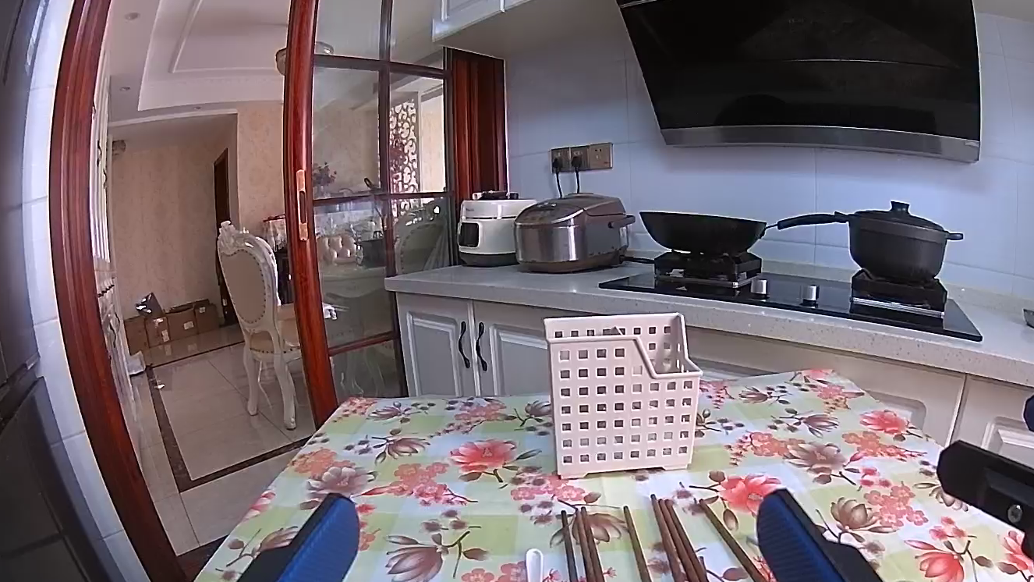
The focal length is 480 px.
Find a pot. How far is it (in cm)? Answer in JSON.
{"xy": [896, 244], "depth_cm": 74.7}
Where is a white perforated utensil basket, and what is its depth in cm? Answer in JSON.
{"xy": [623, 371], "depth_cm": 44.6}
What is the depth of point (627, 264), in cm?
143.4
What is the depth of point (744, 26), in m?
0.892
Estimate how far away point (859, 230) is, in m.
0.819
